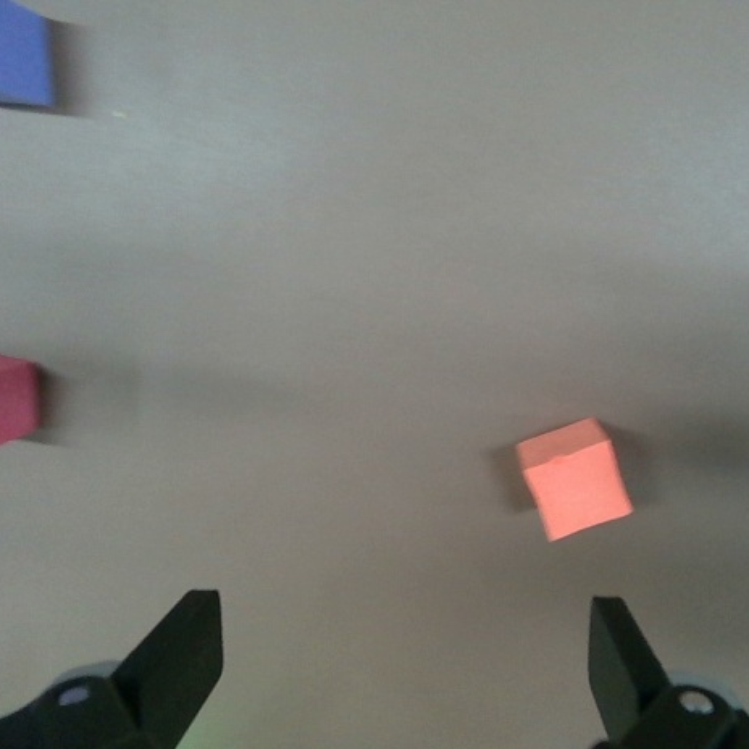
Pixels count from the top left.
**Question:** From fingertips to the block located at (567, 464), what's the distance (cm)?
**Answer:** The gap is 29.3 centimeters.

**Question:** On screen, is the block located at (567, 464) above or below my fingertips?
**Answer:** In the shot, the block located at (567, 464) is above the fingertips.

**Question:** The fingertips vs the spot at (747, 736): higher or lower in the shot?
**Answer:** In the shot, the fingertips appear higher than the spot at (747, 736).

